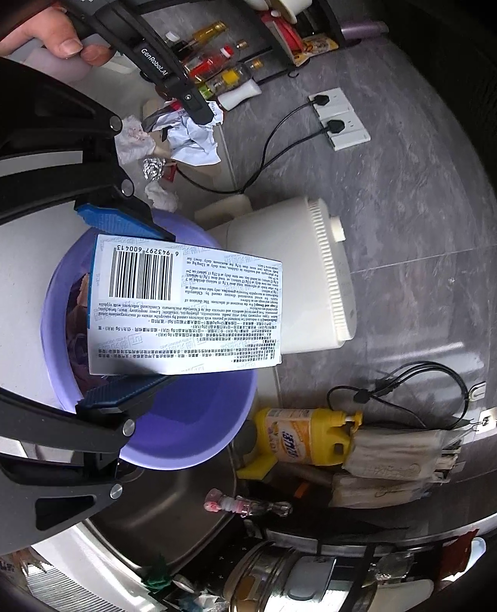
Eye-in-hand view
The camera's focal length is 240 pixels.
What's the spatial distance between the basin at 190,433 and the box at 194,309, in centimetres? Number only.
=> 12.8
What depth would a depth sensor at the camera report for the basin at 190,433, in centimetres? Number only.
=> 18.0
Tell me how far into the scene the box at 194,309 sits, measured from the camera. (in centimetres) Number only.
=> 11.2
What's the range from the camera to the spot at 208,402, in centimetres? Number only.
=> 21.7
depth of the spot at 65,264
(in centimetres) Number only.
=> 9.9
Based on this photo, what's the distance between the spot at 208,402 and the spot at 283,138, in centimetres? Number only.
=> 54.4
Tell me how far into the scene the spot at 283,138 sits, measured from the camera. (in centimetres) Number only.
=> 43.4
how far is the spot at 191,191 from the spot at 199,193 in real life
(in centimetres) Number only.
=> 2.9
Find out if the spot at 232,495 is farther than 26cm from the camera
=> Yes
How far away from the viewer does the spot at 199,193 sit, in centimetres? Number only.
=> 47.6
